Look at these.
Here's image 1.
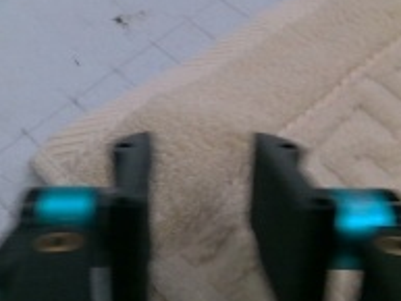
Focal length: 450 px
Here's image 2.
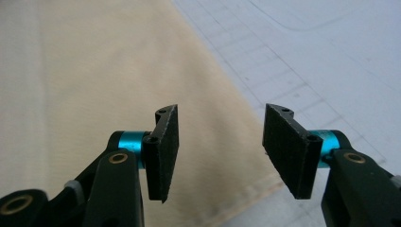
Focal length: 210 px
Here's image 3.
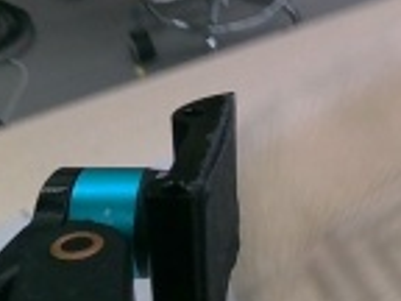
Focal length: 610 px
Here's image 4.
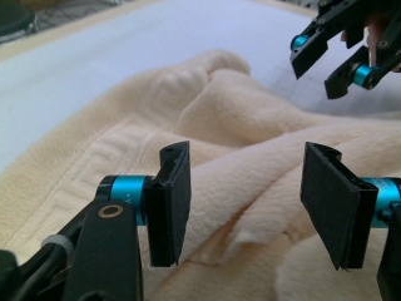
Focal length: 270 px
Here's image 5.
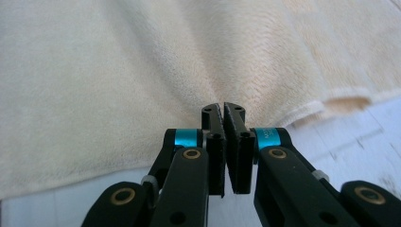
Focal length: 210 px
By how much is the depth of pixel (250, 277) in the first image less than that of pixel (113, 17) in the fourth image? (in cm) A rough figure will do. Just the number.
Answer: 34
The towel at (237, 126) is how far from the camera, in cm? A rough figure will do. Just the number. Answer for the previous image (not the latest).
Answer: 21
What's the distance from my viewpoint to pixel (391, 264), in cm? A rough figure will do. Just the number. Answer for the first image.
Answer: 7
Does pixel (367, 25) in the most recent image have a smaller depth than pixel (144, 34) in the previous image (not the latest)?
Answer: yes
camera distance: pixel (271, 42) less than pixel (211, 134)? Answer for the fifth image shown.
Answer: no
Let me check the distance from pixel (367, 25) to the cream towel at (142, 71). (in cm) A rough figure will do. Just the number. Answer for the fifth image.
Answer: 21
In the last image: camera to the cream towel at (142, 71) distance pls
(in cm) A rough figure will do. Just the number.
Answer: 15
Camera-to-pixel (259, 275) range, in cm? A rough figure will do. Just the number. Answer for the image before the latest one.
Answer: 16
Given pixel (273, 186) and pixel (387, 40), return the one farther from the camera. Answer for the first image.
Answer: pixel (387, 40)
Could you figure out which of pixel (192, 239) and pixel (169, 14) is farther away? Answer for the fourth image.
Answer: pixel (169, 14)
